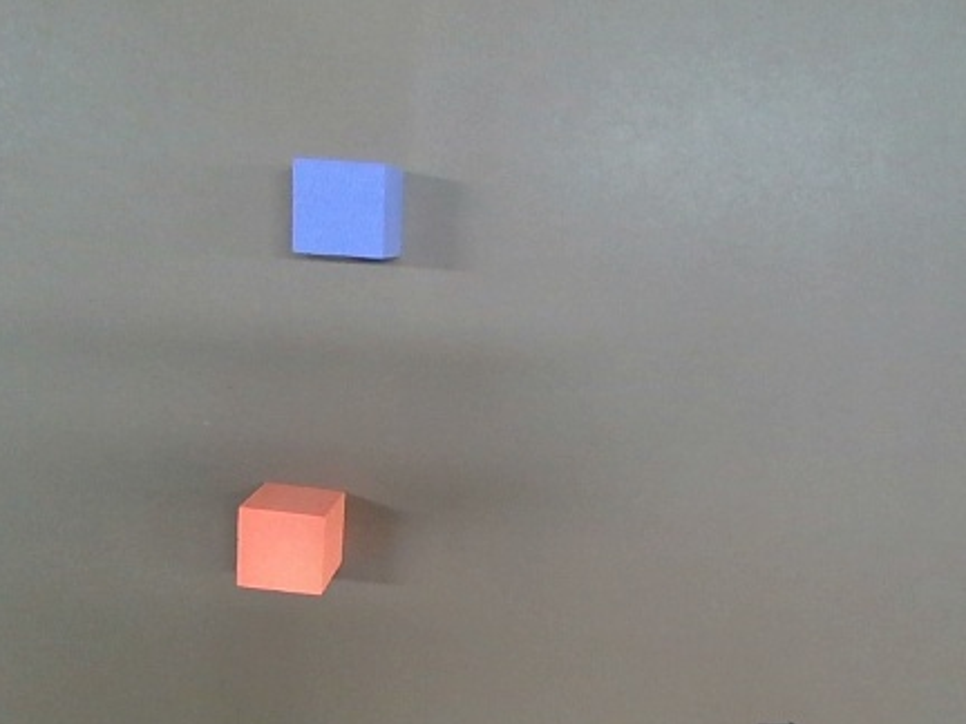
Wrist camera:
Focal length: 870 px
With an aperture of 5 centimetres, is the gripper wide enough for the blue block at <343, 199>? Write 1 for yes and 0 for no. Answer: 0
To put the blue block at <343, 199> at the orange block at <289, 524>, which way in the frame must it move? Answer with up or down. Answer: down
Which way, right or left, should the orange block at <289, 524> be shifted to be centred horizontally in the image? Answer: right
